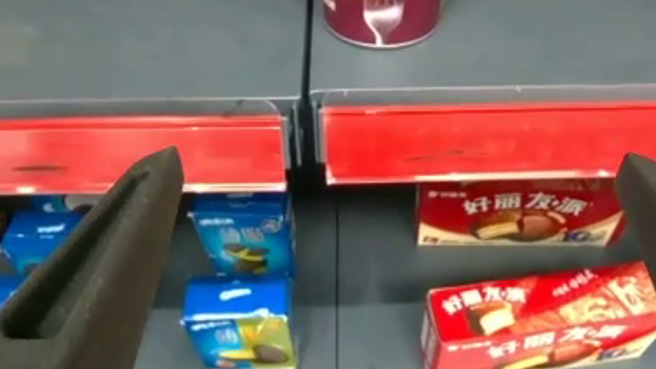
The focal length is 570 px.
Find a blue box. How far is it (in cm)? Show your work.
Pixel: (244, 220)
Endpoints: (199, 234), (291, 234)
Span in pixels = 291 - 199 = 92 px
Physical span ≈ 9.6 cm
Distance from the camera = focal length · physical span / span in pixels = 570 · 9.6 / 92 = 59.5 cm
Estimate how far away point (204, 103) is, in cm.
28.0
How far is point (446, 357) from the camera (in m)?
0.521
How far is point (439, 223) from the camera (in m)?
0.654
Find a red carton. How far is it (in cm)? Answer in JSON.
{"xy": [536, 324], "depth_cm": 50.8}
